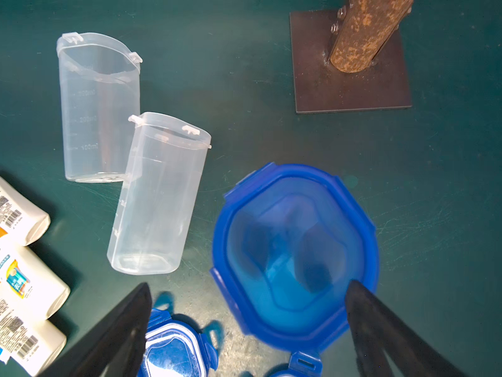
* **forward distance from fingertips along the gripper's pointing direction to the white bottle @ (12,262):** 110 mm
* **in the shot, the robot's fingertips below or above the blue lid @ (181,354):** Above
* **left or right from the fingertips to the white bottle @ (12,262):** Left
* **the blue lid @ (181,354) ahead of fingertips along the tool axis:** 65 mm
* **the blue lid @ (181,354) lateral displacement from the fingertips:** Left by 70 mm
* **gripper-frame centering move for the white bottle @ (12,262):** Left by 266 mm, down by 102 mm
